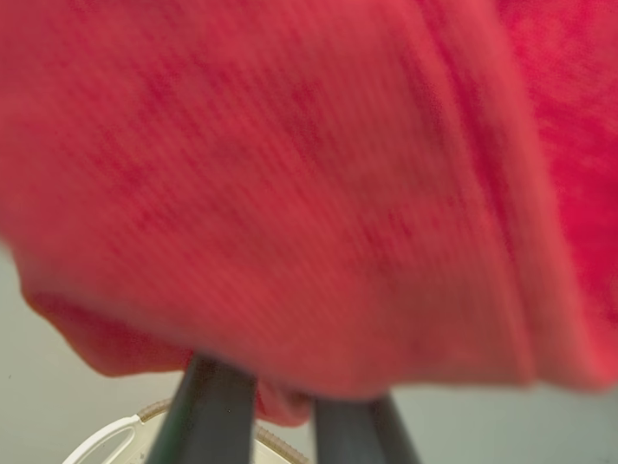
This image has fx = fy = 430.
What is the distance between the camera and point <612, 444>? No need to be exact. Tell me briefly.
Around 60 cm.
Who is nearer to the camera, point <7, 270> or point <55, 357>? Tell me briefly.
point <55, 357>
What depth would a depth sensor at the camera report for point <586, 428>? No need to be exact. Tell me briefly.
Maybe 62 cm.
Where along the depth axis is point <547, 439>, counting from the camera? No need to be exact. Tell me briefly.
It's roughly 60 cm from the lens.
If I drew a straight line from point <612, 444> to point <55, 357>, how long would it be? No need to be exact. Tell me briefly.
Looks like 81 cm.
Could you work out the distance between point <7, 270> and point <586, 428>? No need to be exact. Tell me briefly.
Just about 98 cm.
